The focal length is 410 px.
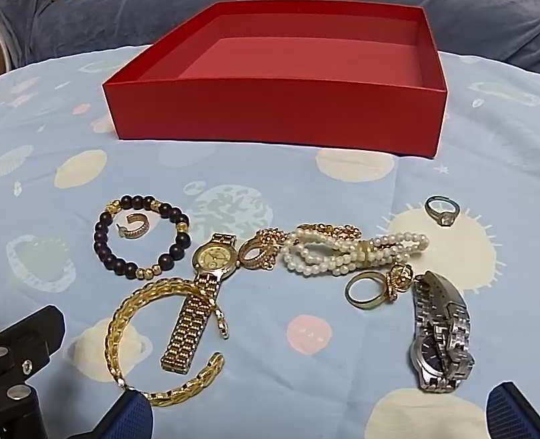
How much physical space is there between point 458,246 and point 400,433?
0.354ft

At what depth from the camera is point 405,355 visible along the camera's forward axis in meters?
0.159

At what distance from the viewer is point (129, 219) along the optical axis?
0.237 metres

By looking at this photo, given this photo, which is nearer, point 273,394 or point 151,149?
point 273,394

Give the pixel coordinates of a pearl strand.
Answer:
(351,248)

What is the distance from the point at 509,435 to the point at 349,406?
0.071 meters

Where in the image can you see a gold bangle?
(156,348)

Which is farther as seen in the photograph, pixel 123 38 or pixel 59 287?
pixel 123 38

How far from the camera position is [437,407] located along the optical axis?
0.456 ft

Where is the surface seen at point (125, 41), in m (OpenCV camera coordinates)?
(-0.388, -0.475, 0.968)

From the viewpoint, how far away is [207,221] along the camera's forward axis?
23.0cm

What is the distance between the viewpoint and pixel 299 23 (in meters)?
0.440

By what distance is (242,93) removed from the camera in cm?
26.1

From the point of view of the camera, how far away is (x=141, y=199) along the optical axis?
24.6 centimetres

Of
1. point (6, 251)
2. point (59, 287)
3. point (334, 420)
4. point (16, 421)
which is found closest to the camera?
point (16, 421)

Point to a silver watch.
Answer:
(438,335)

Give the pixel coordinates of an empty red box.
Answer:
[277,109]

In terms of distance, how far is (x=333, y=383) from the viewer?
153 mm

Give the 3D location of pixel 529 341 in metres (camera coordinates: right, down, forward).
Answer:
(0.117, 0.053, 0.154)

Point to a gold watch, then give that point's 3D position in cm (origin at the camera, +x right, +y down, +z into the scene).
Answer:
[201, 303], at (-3.2, 3.8, 18.6)

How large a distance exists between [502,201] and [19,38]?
1369mm

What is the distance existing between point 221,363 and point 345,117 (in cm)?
17.0

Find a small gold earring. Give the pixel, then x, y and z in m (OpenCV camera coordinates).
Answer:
(133, 232), at (-0.078, 0.006, 0.226)
